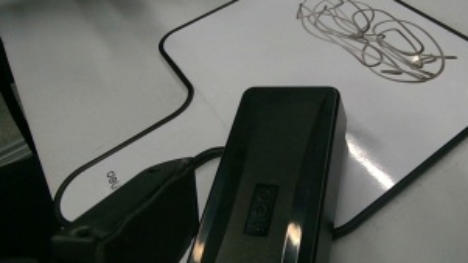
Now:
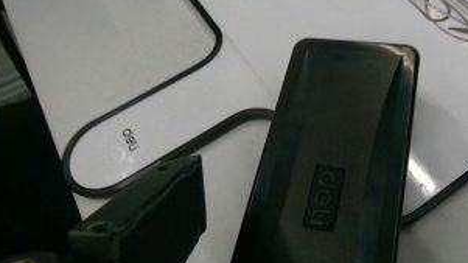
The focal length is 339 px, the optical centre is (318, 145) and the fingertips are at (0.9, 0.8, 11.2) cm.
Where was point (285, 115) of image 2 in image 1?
[233, 148]
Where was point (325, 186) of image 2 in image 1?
[262, 201]
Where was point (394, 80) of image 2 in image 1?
[318, 114]
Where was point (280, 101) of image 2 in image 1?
[230, 137]
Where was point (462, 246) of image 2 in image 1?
[391, 250]
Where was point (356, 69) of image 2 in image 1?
[290, 108]
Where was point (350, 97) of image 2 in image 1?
[284, 130]
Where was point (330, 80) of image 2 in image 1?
[269, 118]
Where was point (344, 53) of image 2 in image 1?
[280, 96]
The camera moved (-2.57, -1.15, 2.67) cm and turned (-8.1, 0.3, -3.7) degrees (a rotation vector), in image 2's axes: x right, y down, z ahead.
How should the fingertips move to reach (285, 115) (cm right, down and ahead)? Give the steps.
Match in image 1: (233, 148)
Lens distortion: small
Corrected for the turn = (233, 148) rotated by (8.1, -0.3, 3.7) degrees = (232, 94)
Shift in x = 232 - 285 = -53 px
Pixels from centre = 232 - 318 = -86 px
Depth = (focal length × move right - pixels from centre × move ahead) / shift = (339 × (-2.57) - (-86) × 2.67) / (-53) = (-871.23 - (-229.62)) / (-53) = -641.61 / (-53) = 12.1 cm
Right of the camera = (x - centre x) × depth / focal length = (285 - 318) × 12.1 / 339 = -1.2 cm
Down from the camera = (y - centre y) × depth / focal length = (115 - 145) × 12.1 / 339 = -1.1 cm
Offset = (right, down, depth) - fingertips = (-1.2, -1.1, 12.1) - (0.9, 0.8, 11.2) = (-2.1, -1.9, 0.9) cm
Is that point where the fingertips would close? maybe
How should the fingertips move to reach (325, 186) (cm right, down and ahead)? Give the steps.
Match in image 1: (262, 201)
Lens distortion: small
Corrected for the turn = (262, 201) rotated by (8.1, -0.3, 3.7) degrees = (259, 149)
Shift in x = 259 - 325 = -66 px
Pixels from centre = 259 - 318 = -59 px
Depth = (focal length × move right - pixels from centre × move ahead) / shift = (339 × (-2.57) - (-59) × 2.67) / (-66) = (-871.23 - (-157.53)) / (-66) = -713.7 / (-66) = 10.8 cm
Right of the camera = (x - centre x) × depth / focal length = (325 - 318) × 10.8 / 339 = 0.2 cm
Down from the camera = (y - centre y) × depth / focal length = (186 - 145) × 10.8 / 339 = 1.3 cm
Offset = (right, down, depth) - fingertips = (0.2, 1.3, 10.8) - (0.9, 0.8, 11.2) = (-0.7, 0.5, -0.4) cm
Is that point where the fingertips would close? yes
